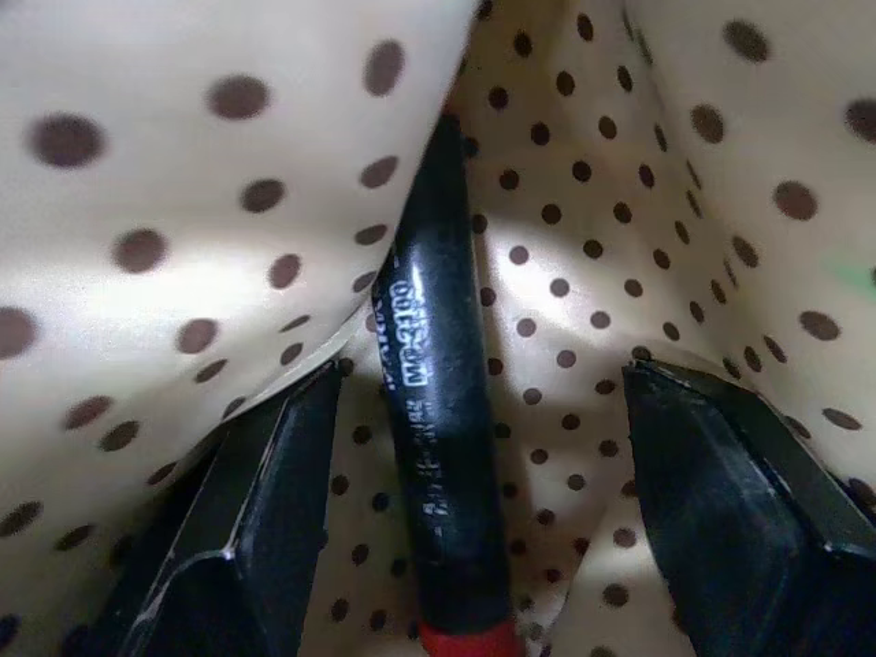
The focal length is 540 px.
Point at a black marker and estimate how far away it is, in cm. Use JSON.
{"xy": [438, 412], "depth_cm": 9.3}
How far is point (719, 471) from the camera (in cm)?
7.0
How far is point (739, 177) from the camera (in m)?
0.062
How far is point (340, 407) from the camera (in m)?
0.102
